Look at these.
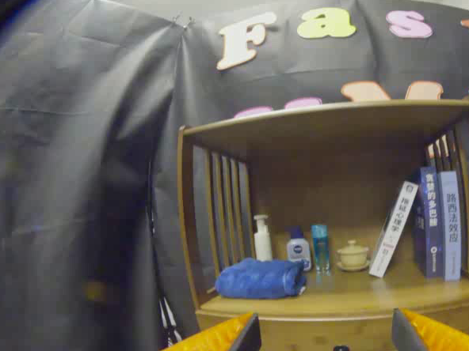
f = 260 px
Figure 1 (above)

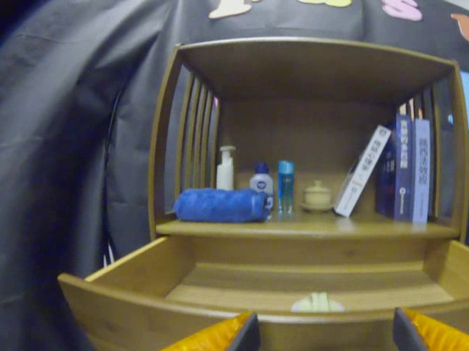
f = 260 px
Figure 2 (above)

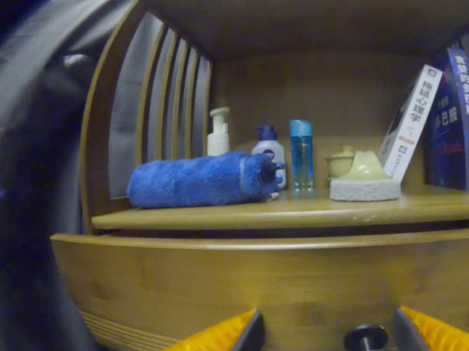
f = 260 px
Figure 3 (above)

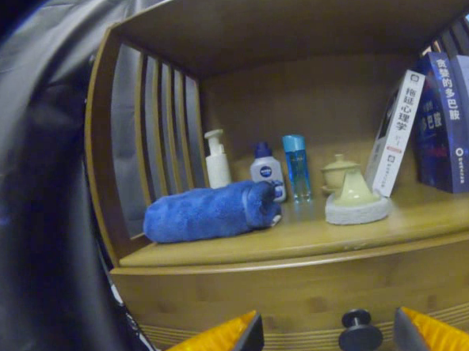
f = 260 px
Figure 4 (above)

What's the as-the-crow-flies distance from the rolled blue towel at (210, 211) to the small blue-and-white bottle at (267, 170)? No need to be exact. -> 226 millimetres.
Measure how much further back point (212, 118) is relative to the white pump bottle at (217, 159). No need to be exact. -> 89 millimetres.
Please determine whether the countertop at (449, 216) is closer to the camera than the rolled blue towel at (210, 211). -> Yes.
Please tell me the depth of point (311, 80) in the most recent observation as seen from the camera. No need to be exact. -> 537 millimetres.
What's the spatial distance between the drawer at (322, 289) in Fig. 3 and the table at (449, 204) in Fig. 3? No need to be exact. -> 134 millimetres.
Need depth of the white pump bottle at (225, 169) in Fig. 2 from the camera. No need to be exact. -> 672 millimetres.
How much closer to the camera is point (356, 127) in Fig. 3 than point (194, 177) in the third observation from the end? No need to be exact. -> 116 millimetres.
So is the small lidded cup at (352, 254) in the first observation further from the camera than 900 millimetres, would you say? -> No.
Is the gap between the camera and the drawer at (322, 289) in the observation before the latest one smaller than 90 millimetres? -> No.
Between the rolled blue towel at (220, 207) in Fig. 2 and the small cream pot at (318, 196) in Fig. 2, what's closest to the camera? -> The rolled blue towel.
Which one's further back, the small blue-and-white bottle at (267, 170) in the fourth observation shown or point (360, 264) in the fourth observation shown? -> The small blue-and-white bottle at (267, 170) in the fourth observation shown.
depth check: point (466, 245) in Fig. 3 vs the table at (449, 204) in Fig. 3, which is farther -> The table at (449, 204) in Fig. 3.
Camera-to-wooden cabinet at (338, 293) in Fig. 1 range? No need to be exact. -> 415 millimetres.
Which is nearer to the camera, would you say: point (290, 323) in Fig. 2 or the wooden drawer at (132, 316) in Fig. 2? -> Point (290, 323) in Fig. 2.
